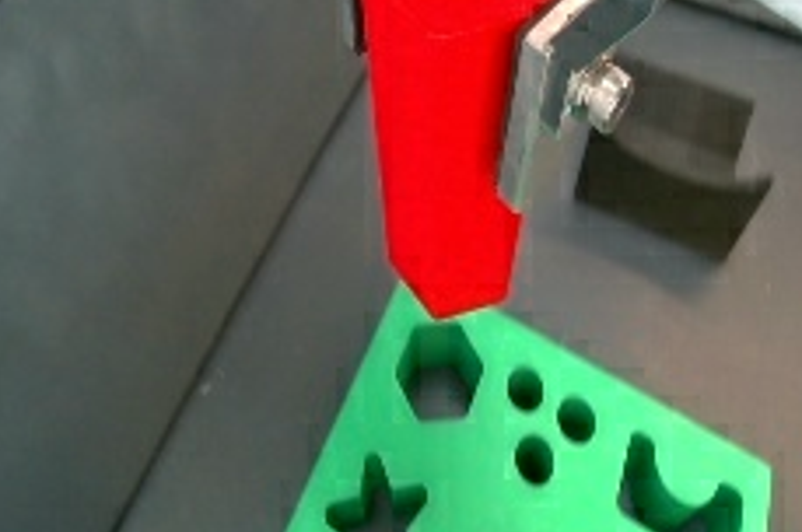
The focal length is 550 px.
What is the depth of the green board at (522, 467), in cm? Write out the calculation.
Physical size ≈ 25.1 cm
Edges: (316, 467), (765, 467)
Size in the image = 765 − 316 = 449 px
Depth = focal length × physical size / size in the image = 550 × 25.1 / 449 = 30.7 cm
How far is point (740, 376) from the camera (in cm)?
37.9
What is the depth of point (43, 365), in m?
0.322
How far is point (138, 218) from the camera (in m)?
0.367
